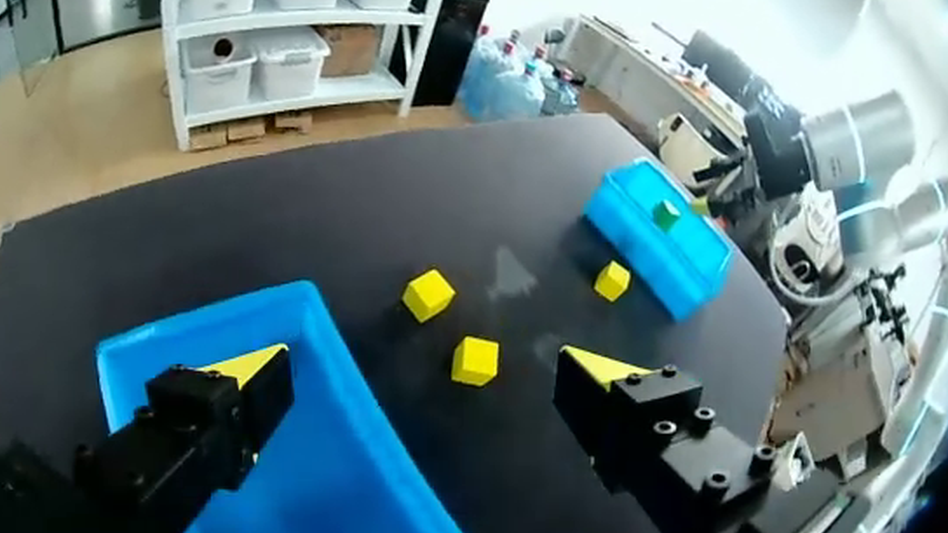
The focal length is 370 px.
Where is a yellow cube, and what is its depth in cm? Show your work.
Location: (427, 296)
Opposite edges: (410, 308), (446, 280)
Apparent size = sqrt((446 - 410)^2 + (308 - 280)^2) = 46 px
True size: about 4.0 cm
Depth = focal length * true size / apparent size = 370 * 4.0 / 46 = 32.2 cm
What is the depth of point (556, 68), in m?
1.87
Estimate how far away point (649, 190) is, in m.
0.54
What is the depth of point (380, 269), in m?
0.35
